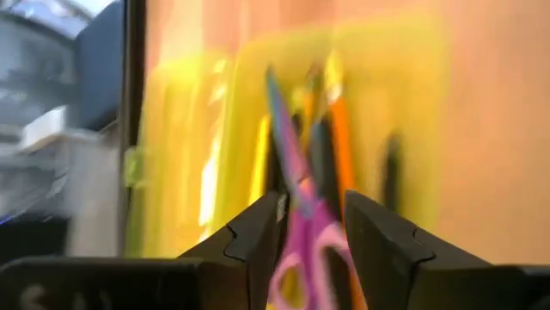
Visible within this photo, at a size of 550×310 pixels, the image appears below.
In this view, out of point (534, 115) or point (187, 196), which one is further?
point (187, 196)

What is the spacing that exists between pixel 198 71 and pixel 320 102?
0.470 feet

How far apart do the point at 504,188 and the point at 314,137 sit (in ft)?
0.369

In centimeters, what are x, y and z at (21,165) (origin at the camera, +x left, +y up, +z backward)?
(116.3, -3.7, -125.3)

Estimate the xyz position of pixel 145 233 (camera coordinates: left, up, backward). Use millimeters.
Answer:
(142, -82, -298)

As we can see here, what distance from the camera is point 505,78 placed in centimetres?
15.3

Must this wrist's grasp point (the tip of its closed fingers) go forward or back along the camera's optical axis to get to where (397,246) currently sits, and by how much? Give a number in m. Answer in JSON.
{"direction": "back", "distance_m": 0.046}

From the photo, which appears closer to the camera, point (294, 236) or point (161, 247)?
point (294, 236)

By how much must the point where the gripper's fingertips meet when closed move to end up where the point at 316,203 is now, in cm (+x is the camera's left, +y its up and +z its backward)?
(-1.7, -1.2, -8.0)

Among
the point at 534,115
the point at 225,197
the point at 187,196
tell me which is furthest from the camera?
the point at 187,196

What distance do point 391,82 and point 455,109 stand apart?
4.3 cm

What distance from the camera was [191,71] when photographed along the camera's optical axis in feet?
0.952

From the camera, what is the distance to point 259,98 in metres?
0.239

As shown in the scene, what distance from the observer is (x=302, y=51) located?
223 millimetres

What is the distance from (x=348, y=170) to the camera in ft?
0.621

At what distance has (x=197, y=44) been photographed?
291 millimetres

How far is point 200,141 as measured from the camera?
27.3cm

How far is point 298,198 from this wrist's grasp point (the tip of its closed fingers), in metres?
0.089

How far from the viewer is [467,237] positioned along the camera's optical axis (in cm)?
15.6

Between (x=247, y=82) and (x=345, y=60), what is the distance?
8.5 centimetres

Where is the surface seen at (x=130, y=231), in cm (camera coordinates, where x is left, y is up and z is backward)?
(15.8, -7.9, -29.7)

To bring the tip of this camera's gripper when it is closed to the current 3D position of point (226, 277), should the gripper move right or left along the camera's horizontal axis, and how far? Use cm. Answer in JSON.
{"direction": "left", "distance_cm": 1.9}

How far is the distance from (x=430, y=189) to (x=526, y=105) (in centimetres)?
6.5

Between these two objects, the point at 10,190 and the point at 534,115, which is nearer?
the point at 534,115

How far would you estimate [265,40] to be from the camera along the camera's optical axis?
24.3 centimetres

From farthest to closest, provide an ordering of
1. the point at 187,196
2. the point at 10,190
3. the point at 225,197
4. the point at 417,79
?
the point at 10,190, the point at 187,196, the point at 225,197, the point at 417,79

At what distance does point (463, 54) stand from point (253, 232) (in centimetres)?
17.1
